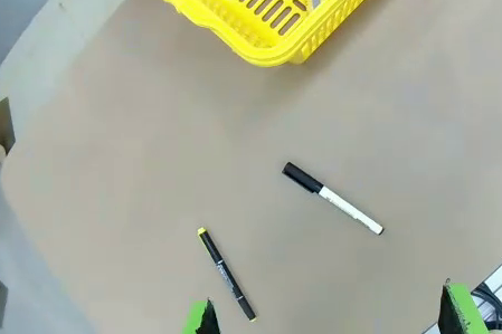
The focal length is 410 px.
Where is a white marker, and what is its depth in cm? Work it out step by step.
Location: (292, 170)
Edges: (284, 166), (381, 231)
Size in the image = √((381 − 284)² + (231 − 166)²) = 117 px
Real size ≈ 13.5 cm
Distance from the camera = focal length × real size / size in the image = 410 × 13.5 / 117 = 47.3 cm
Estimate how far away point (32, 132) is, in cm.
52.6
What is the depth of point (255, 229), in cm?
48.8
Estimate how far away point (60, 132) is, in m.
0.518
